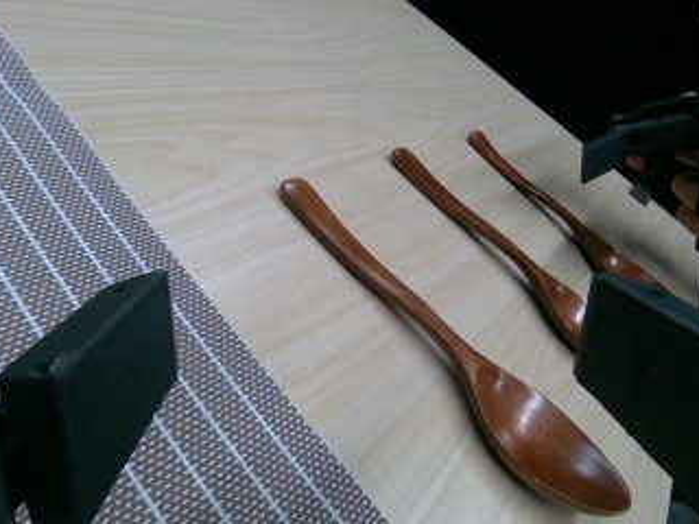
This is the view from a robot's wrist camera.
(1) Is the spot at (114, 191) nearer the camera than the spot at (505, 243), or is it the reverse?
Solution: spot at (114, 191)
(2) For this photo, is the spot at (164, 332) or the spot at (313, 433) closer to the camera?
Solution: spot at (164, 332)
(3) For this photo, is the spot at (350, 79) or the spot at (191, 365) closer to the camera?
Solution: spot at (191, 365)
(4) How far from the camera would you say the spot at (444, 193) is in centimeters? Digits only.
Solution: 28.5
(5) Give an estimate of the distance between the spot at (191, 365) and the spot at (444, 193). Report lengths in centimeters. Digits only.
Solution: 18.9
